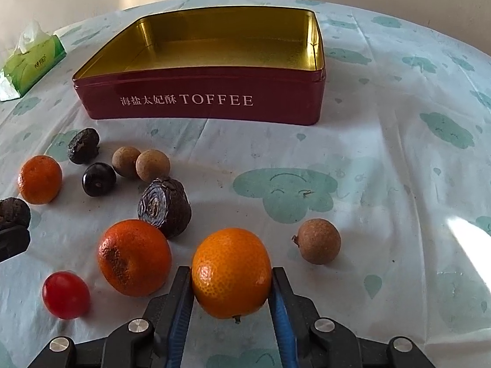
(1) Let's figure out how wide the small orange is. Give it in inches. Leave out the unit.
Solution: 1.3
